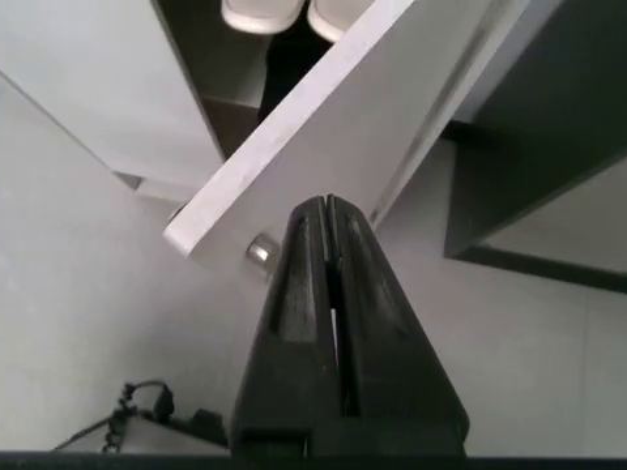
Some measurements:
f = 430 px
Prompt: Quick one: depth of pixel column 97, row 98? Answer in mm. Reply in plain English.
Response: Seen from the camera, pixel column 97, row 98 lies at a depth of 529 mm.

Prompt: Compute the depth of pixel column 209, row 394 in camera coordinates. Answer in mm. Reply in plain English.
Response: The distance from the camera to pixel column 209, row 394 is 992 mm.

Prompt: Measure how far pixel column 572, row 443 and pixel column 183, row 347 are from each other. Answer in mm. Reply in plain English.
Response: The 3D distance between pixel column 572, row 443 and pixel column 183, row 347 comes to 907 mm.

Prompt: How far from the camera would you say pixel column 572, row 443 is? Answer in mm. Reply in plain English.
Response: The estimated depth of pixel column 572, row 443 from the camera is 956 mm.

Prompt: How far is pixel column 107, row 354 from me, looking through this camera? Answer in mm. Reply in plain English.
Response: The z-distance from the camera to pixel column 107, row 354 is 1017 mm.

